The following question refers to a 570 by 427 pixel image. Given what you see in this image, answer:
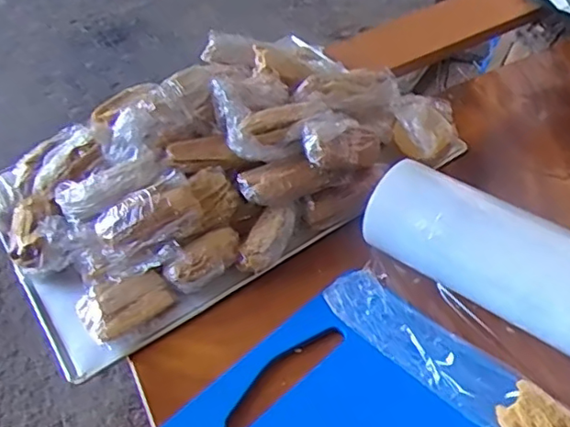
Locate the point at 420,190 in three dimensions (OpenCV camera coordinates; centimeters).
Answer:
(10.9, -1.8, 47.5)

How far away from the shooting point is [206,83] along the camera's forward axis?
0.560 metres

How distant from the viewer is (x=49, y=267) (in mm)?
524

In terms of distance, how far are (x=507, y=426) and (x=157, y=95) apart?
37.9 cm

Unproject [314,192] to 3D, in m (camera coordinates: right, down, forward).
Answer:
(0.027, -0.020, 0.549)

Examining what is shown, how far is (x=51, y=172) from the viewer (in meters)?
0.567

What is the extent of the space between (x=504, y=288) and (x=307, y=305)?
15.7 cm

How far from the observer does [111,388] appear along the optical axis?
51.56 inches

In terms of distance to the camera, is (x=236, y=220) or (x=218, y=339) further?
(x=236, y=220)

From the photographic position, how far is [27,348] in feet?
4.378

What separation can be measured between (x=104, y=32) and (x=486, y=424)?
212.0 centimetres

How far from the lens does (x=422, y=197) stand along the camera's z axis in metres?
0.472

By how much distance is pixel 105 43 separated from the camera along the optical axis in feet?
6.950

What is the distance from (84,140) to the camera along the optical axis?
547mm

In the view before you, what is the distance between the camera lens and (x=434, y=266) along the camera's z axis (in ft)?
1.579

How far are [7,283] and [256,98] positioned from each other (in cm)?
118.3

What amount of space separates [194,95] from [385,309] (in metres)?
0.264

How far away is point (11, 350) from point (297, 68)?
42.50 inches

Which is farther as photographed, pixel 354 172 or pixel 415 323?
pixel 354 172

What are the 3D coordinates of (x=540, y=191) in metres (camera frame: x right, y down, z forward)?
(0.245, -0.021, 0.569)
